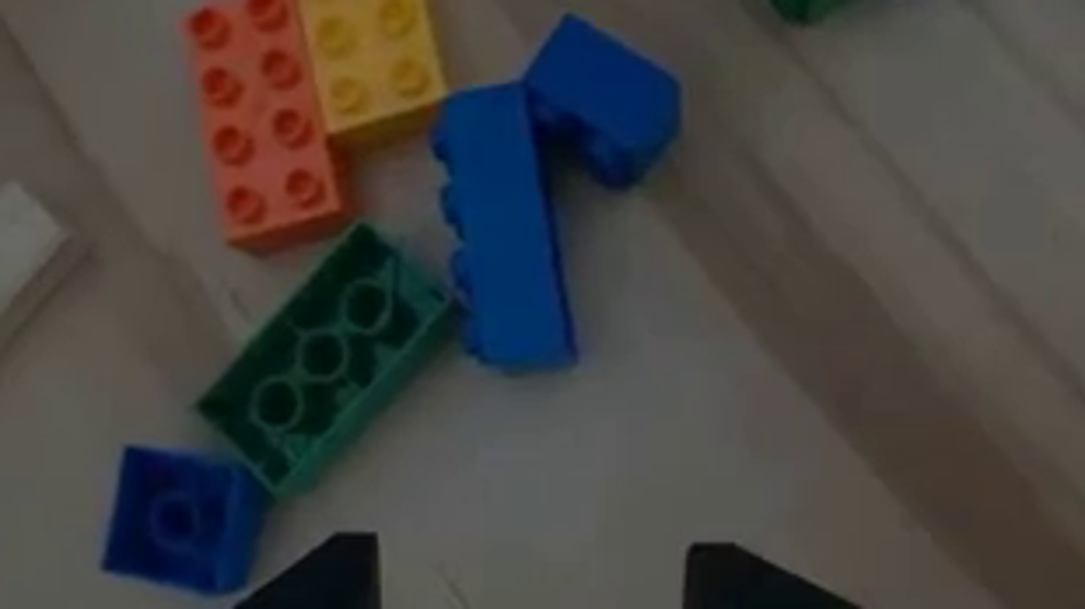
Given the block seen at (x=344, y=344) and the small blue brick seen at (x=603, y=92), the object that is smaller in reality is the small blue brick.
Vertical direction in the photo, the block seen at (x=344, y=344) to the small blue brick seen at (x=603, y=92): up.
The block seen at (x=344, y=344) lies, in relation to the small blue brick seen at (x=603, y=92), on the left side of it in the image.
